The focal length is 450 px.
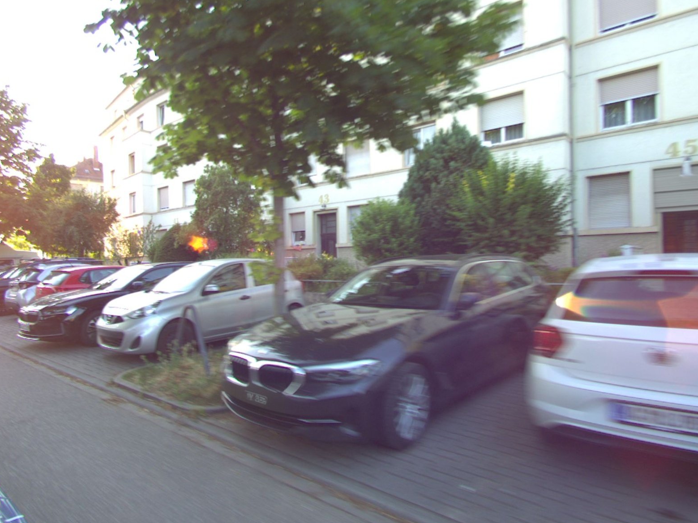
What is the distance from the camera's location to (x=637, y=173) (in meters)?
13.8

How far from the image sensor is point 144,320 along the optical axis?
249 inches

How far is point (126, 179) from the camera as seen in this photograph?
34.4 metres

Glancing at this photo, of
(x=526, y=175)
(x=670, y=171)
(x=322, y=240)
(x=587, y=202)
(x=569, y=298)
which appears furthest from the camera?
(x=322, y=240)

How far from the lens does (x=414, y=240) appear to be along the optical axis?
1197cm

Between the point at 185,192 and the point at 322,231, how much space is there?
12828mm

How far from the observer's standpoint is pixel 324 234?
22670 mm

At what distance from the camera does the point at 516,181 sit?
37.7ft

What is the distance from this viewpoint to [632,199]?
13.9 meters

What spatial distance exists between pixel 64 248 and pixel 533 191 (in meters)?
29.3

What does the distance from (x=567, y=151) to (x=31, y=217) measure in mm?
18924

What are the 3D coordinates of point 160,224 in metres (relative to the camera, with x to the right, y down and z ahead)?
(-13.74, -2.60, 31.98)

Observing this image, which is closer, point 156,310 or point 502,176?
point 156,310

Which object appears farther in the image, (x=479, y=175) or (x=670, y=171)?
(x=670, y=171)

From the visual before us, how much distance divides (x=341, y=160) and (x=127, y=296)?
4.22 m

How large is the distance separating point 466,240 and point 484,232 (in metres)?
0.75

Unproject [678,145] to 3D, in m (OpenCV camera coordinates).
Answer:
(9.44, -3.23, 13.12)

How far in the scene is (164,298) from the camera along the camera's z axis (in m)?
6.85

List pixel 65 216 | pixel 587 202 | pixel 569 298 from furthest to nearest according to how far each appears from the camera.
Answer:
pixel 65 216, pixel 587 202, pixel 569 298

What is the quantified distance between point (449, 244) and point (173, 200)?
23.8m

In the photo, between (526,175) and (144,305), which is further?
(526,175)

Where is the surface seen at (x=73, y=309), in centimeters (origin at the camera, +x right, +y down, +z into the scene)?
(-487, 83, 773)

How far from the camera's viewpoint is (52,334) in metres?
7.59
